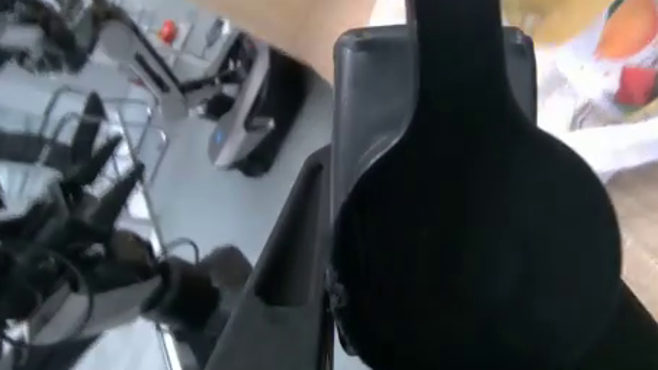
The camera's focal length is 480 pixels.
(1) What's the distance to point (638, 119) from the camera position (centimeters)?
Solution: 27.7 cm.
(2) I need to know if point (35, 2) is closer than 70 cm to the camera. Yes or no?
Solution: No.
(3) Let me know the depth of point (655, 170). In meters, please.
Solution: 0.266 m.
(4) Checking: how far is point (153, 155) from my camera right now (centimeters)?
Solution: 303.9 cm.
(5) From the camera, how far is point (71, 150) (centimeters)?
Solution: 282.7 cm.
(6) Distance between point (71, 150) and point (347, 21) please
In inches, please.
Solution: 106.9 in.
